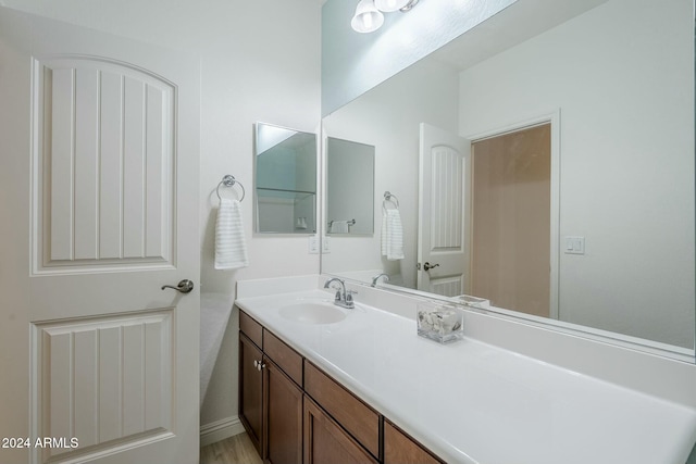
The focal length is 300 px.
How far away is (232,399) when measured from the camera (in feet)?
5.63

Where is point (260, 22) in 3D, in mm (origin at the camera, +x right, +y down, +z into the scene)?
(-516, -1236, 1771)

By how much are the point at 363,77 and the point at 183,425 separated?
1.98 meters

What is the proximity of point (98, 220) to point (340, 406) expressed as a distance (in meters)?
1.22

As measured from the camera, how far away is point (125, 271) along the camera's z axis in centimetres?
129

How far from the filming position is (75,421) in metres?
1.23

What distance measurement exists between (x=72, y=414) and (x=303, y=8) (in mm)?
2436

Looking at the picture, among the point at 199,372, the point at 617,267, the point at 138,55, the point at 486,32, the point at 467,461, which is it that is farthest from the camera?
the point at 199,372

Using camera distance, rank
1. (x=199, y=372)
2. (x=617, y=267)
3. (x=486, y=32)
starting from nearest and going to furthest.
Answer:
1. (x=617, y=267)
2. (x=486, y=32)
3. (x=199, y=372)

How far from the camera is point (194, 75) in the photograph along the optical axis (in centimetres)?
141

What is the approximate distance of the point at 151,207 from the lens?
134cm

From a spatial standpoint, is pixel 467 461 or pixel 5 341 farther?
pixel 5 341

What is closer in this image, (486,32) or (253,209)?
(486,32)

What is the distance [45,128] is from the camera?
117 centimetres

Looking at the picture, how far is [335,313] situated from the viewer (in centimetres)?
152

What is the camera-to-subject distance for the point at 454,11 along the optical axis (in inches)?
45.7

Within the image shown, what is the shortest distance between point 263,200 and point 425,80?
1063mm

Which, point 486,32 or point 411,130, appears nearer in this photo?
point 486,32

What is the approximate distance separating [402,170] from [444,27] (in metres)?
0.59

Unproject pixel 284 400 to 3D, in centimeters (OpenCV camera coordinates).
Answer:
(-25, 65, 116)

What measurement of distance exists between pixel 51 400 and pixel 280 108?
174cm

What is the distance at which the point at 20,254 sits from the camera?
113cm

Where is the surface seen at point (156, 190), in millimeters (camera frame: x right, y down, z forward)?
(-861, -185, 1349)
